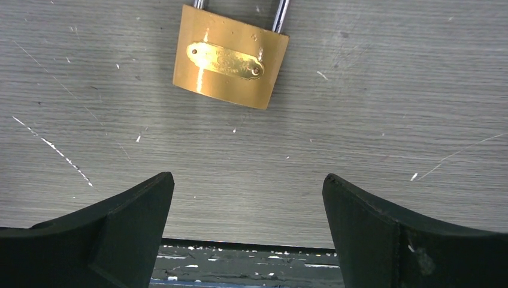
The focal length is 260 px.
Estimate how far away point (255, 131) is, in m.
0.204
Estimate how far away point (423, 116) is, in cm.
19.4
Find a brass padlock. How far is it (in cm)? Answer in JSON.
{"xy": [230, 52], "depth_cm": 15.9}
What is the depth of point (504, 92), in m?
0.183
